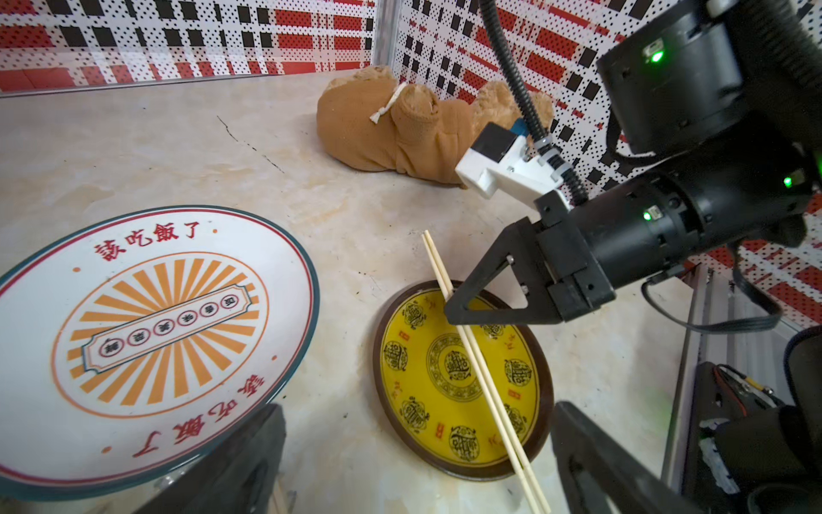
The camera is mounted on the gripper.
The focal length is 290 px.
tcp to the yellow plate near (x=412, y=391) along the approach axis, how far
A) 0.19 m B) 0.09 m
B
